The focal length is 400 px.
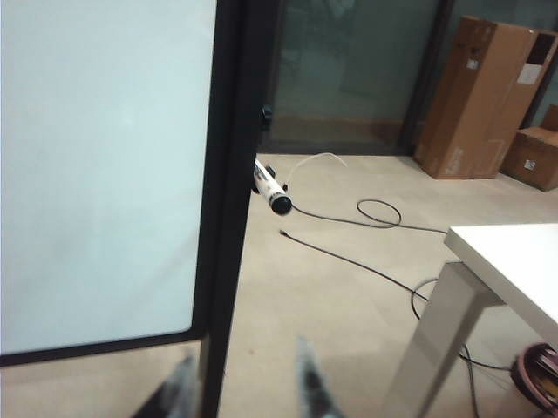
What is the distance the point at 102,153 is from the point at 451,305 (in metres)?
0.423

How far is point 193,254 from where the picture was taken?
343 millimetres

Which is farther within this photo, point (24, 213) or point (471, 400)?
point (471, 400)

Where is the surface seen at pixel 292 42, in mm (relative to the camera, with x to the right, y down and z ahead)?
(49, -965, 2316)

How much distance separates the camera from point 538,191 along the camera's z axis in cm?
297.5

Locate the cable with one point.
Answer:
[375,213]

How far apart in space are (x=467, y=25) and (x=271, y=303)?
2.216 metres

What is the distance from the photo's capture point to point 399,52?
8.653 feet

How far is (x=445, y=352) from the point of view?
50.0 centimetres

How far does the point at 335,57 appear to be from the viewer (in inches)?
97.25

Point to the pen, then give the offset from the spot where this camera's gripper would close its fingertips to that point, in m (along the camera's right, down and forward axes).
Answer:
(268, 188), offset (-0.002, -0.051, 0.197)

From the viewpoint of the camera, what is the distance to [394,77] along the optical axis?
271.9cm

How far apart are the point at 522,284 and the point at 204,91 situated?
1.182ft

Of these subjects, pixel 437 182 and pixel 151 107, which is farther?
pixel 437 182

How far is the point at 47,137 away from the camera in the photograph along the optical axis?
26.0 centimetres

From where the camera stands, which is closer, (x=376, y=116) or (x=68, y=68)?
(x=68, y=68)

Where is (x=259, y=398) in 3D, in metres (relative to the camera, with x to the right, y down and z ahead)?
(-0.066, 0.515, 1.074)

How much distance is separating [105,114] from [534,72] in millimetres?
2989

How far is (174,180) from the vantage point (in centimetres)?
30.4
